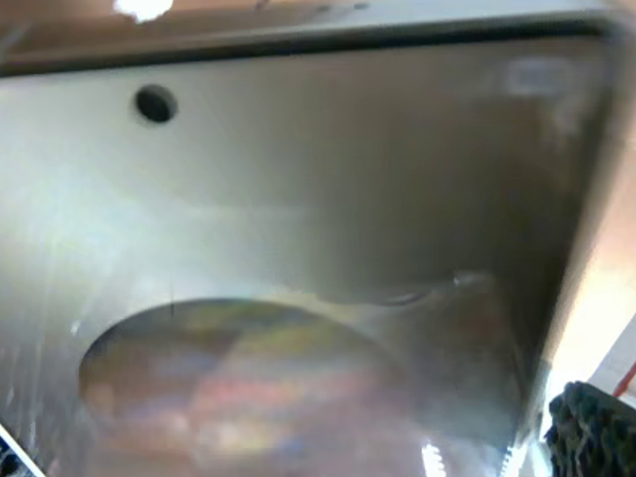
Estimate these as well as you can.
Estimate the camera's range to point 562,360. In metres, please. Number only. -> 0.960
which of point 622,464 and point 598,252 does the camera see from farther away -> point 598,252
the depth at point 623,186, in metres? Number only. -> 0.831
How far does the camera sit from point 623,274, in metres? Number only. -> 0.879
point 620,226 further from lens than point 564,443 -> Yes
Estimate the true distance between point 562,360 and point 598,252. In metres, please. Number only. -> 0.216
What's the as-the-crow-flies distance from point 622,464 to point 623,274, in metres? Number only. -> 0.926
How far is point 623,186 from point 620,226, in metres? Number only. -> 0.067
